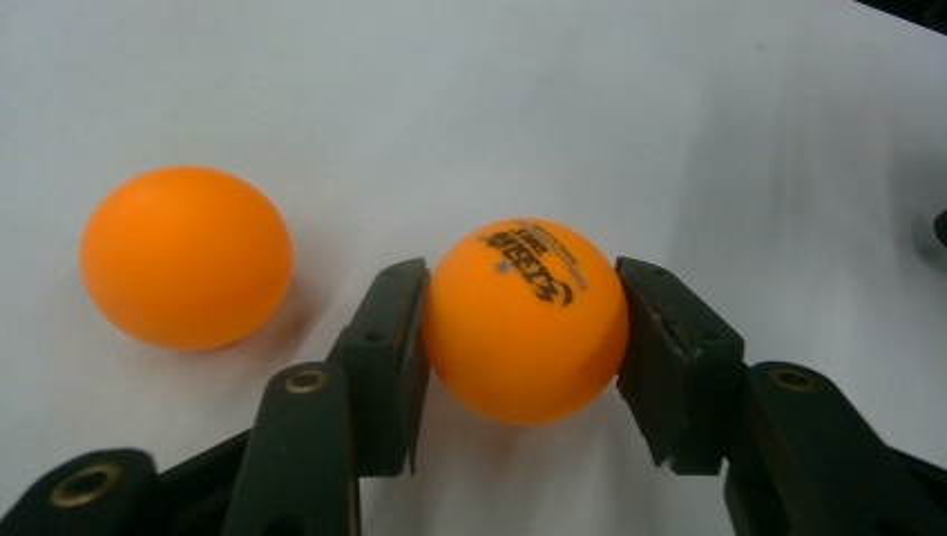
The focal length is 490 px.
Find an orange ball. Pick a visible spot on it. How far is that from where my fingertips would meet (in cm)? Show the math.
Where the fingertips would meet: pixel (515, 300), depth ≈ 11.4 cm
Orange ball: pixel (186, 251), depth ≈ 9.2 cm
Forward = object depth - fingertip depth = 9.2 - 11.4 = -2.2 cm
Right of the fingertips ≈ -6.4 cm
Down from the fingertips ≈ -1.1 cm
Distance = √(forward² + right² + down²) = √((-2.2)² + (-6.4)² + (-1.1)²) = 6.9 cm
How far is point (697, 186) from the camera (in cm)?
17.2
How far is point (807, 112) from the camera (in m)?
0.20
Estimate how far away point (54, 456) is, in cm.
10.0
